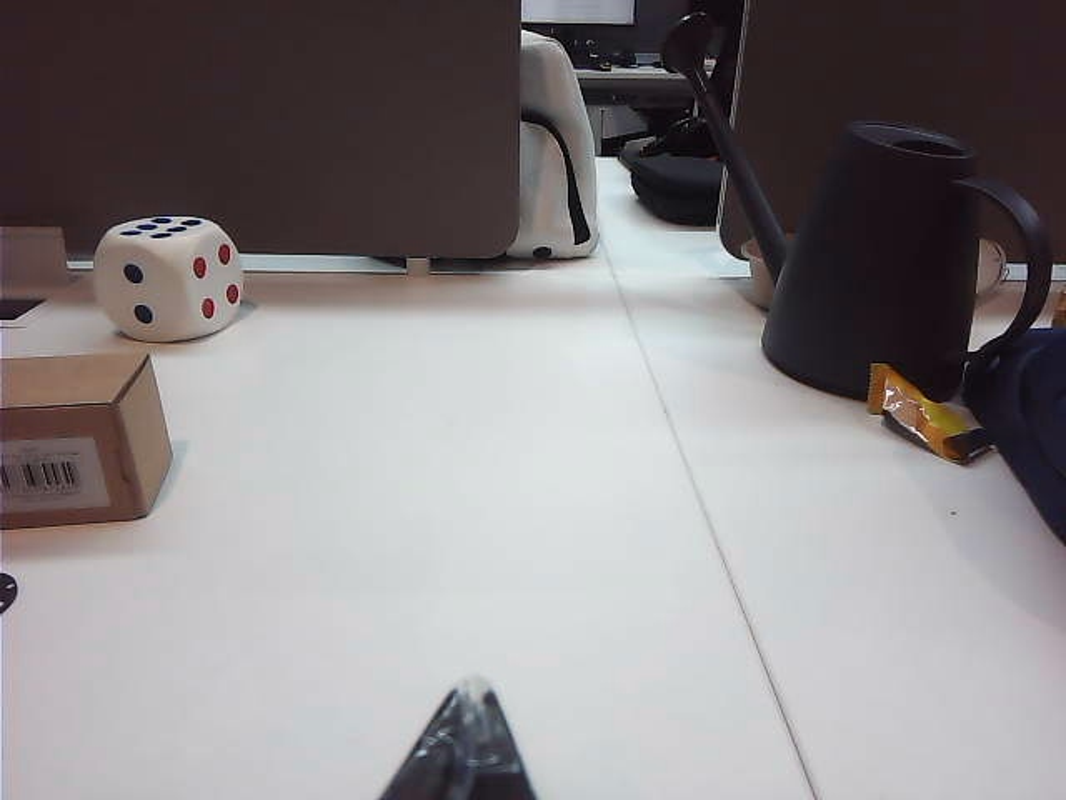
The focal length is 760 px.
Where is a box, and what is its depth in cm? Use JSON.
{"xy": [84, 425], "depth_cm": 36.6}
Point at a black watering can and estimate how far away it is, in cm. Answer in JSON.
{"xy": [875, 279], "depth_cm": 51.6}
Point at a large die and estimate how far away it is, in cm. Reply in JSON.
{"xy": [169, 275], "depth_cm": 57.1}
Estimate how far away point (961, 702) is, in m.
0.303
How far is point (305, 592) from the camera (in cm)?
34.8
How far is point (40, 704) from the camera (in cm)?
28.8
